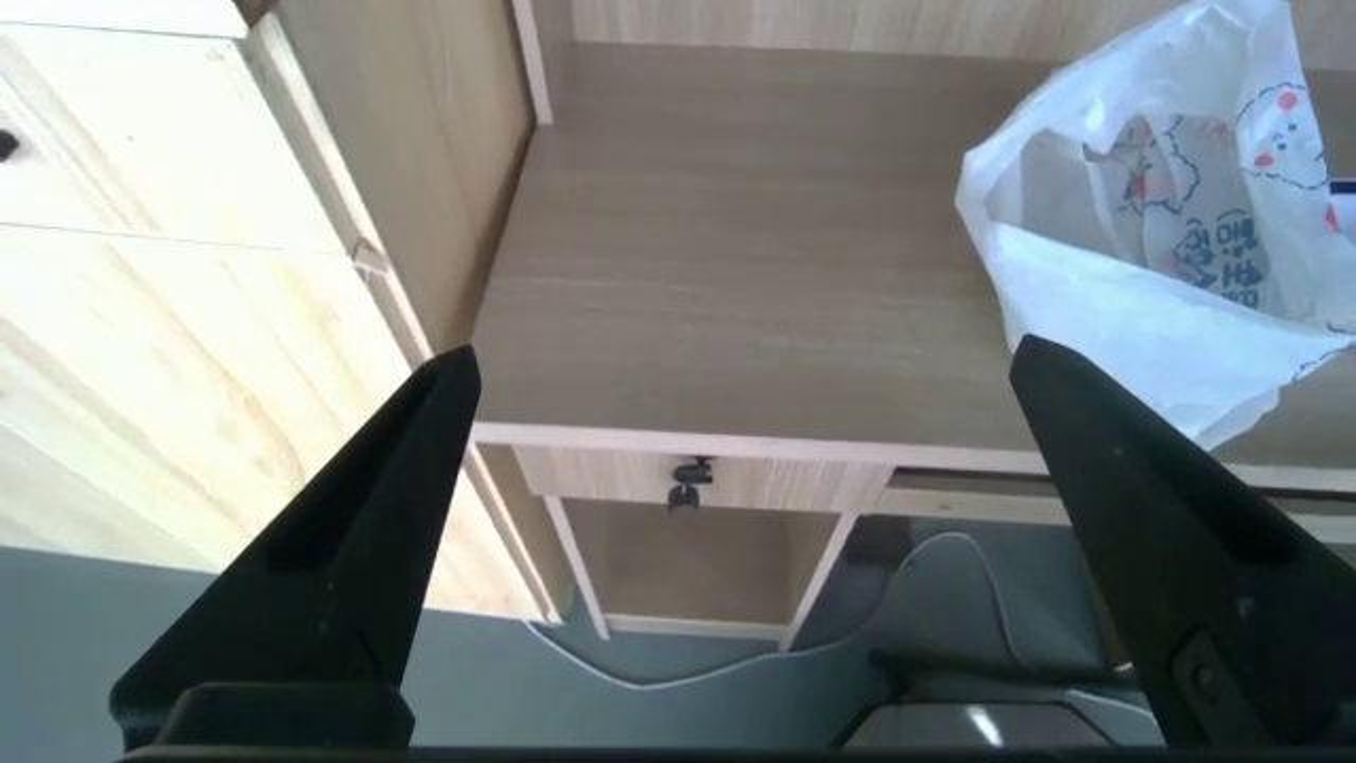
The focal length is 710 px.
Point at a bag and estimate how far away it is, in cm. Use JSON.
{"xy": [1166, 200], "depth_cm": 57.3}
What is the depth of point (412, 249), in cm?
46.9
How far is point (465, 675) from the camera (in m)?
1.069
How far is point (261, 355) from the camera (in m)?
0.516
